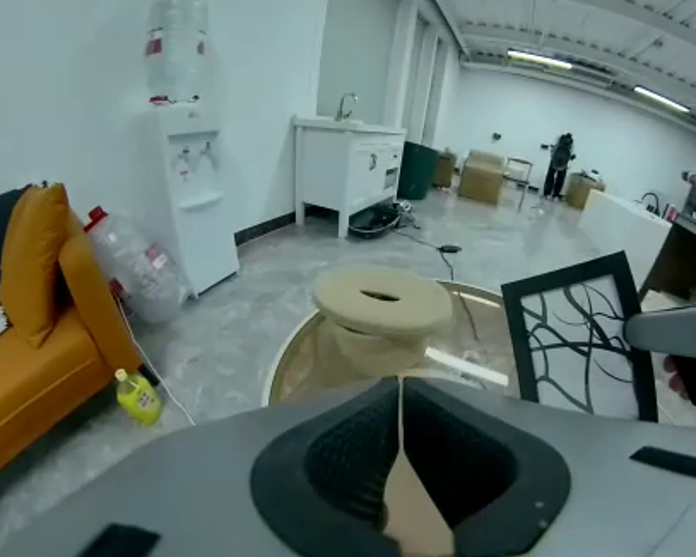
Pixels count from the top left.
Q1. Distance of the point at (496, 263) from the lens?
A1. 1.73 metres

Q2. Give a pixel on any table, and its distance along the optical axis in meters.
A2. (294, 357), 0.46 metres

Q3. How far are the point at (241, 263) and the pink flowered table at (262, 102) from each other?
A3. I can't tell, because I don't see any pink flowered table.

